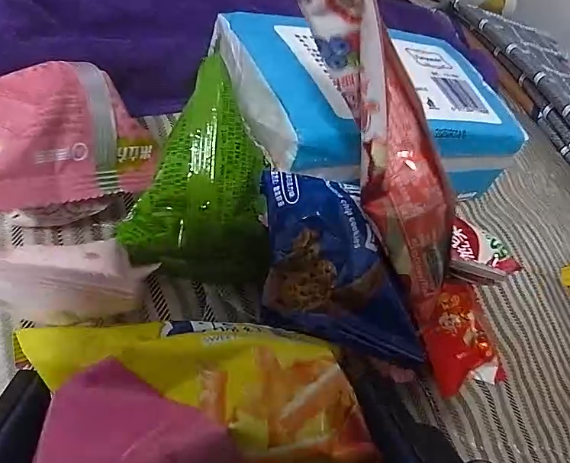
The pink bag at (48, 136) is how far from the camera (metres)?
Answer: 0.131
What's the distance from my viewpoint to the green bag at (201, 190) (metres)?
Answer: 0.151
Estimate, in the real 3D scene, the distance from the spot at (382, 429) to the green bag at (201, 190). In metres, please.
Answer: 0.094
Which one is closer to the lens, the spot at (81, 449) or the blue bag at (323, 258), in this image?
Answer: spot at (81, 449)
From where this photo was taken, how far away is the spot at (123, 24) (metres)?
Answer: 0.250
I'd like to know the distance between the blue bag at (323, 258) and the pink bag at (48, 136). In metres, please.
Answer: 0.092
